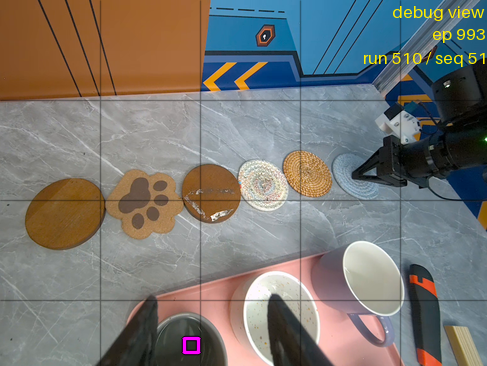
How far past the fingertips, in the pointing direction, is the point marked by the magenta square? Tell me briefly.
About 0.105 m.
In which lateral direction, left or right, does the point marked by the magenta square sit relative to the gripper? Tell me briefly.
left
